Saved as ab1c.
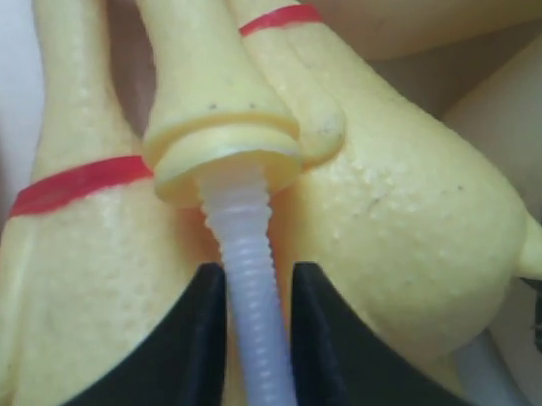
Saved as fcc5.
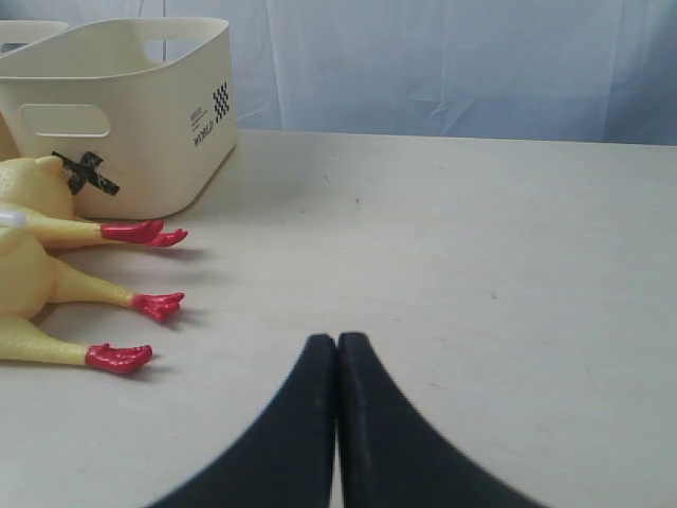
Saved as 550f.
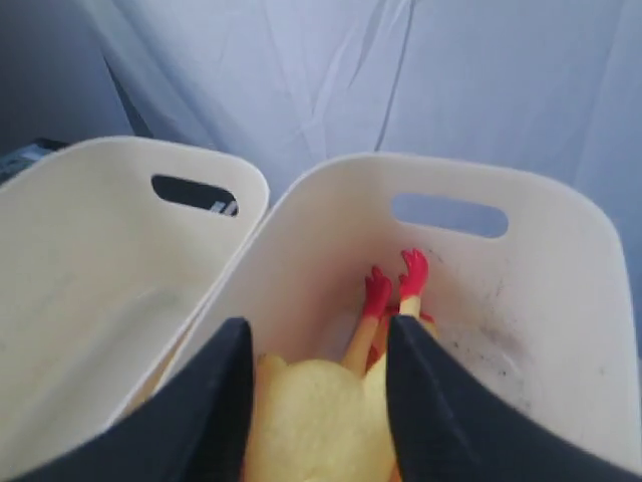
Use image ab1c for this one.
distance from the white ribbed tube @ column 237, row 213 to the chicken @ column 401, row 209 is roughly 2.0 inches
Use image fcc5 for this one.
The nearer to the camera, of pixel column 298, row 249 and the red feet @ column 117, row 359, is the red feet @ column 117, row 359.
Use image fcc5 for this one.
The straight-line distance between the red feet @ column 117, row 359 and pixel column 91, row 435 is 1.9 inches.
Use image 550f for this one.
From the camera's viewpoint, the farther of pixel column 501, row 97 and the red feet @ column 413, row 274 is pixel column 501, row 97.
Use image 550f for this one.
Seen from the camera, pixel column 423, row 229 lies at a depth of 13.4 inches.
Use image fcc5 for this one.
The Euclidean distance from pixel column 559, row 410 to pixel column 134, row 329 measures 11.4 inches.
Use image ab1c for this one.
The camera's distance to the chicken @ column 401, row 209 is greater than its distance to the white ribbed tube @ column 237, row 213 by 1.1 inches.
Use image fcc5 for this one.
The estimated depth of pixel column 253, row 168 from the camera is 23.5 inches.
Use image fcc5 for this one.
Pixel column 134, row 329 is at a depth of 15.0 inches.
